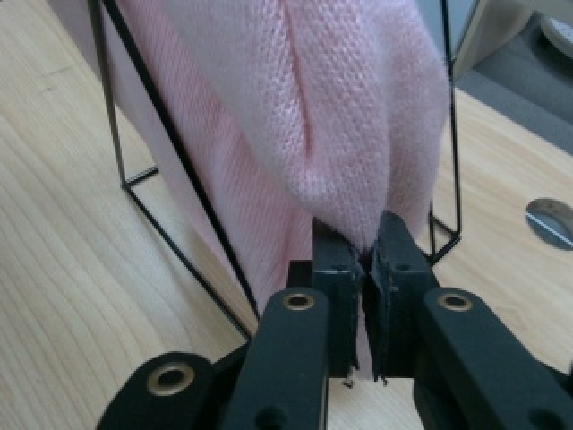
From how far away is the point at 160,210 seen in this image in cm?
28.3

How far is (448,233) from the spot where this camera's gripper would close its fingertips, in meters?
0.193

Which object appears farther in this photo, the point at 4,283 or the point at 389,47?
the point at 4,283

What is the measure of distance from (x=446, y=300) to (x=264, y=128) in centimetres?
5.5

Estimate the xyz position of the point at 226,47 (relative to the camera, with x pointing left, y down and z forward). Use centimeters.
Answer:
(1.6, -4.5, 10.5)

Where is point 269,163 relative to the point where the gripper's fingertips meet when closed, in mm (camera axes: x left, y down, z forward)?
(23, -19, -17)

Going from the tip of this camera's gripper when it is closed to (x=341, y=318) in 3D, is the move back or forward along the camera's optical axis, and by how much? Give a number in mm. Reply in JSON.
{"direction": "back", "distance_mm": 35}

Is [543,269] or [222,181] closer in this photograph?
[222,181]

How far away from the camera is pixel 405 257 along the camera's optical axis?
8.1 cm

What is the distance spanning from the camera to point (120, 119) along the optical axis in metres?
0.336

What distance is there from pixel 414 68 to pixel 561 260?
253 mm

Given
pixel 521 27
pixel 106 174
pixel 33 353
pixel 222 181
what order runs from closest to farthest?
1. pixel 222 181
2. pixel 33 353
3. pixel 106 174
4. pixel 521 27

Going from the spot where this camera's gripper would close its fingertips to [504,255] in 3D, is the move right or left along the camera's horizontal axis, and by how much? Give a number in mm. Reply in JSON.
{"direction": "right", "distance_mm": 138}

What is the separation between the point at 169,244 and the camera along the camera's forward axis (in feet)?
0.874

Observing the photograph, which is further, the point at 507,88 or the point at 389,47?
the point at 507,88

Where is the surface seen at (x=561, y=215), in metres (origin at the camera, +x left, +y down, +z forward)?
(-0.220, 0.001, 0.292)

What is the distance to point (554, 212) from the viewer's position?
29.3 centimetres

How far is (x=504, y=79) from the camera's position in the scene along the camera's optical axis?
4.517ft

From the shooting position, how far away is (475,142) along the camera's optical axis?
1.098 feet

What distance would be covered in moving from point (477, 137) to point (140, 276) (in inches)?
11.76

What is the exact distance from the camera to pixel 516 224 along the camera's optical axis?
0.928 ft

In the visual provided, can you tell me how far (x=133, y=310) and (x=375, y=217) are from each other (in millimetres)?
195

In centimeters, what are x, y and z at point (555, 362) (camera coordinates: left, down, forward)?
(-16.5, 9.1, 22.3)

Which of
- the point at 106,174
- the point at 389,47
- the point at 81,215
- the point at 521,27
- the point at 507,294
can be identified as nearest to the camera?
the point at 389,47

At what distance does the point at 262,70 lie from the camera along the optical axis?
0.099 m

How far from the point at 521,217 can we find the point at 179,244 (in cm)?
25.5

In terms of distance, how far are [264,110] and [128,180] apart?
22.5 centimetres
